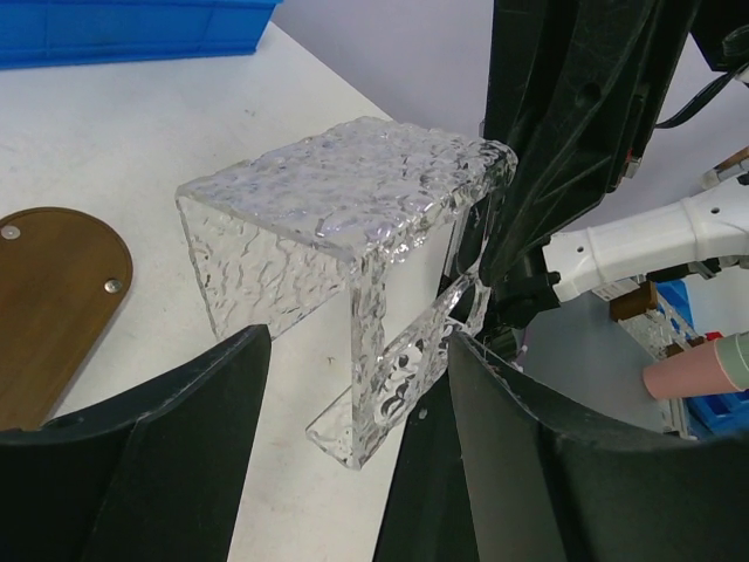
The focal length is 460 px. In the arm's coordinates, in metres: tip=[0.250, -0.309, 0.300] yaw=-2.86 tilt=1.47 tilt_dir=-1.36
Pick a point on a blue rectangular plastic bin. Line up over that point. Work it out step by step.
Blue rectangular plastic bin: at (45, 32)
Where the gripper would land: (356, 339)
Offset right in the image ≈ -0.197 m
Offset up in the image ≈ 0.333 m
Image right, in the arm's axes = (cos(yaw), sin(yaw)) = (cos(-2.86), sin(-2.86)) = (-0.961, -0.278)
Image up, in the arm's axes = (-sin(yaw), cos(yaw)) = (0.278, -0.961)
Move = offset right * image right + offset up * image up = -0.197 * (-0.961, -0.278) + 0.333 * (0.278, -0.961) = (0.282, -0.265) m
Goal = tip + move = (0.250, -0.309) + (0.282, -0.265) = (0.532, -0.574) m
Length of the move = sqrt(0.282^2 + (-0.265)^2) = 0.387 m
Lined up to begin with (within 0.02 m)? 0.387 >= 0.02, so no
